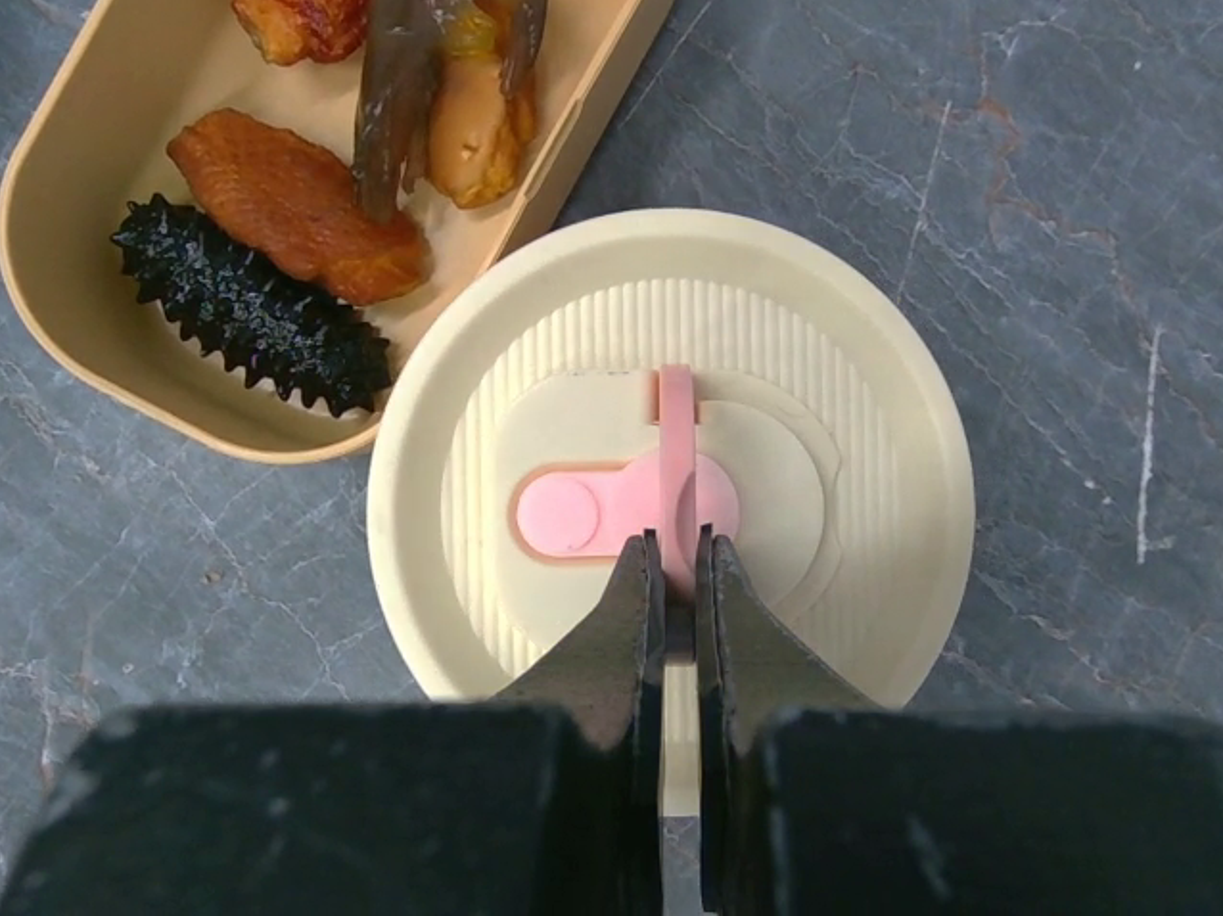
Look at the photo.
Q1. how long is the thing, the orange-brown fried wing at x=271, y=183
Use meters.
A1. 0.067

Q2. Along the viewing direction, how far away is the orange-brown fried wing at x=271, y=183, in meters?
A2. 0.202

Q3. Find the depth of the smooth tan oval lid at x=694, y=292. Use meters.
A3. 0.166

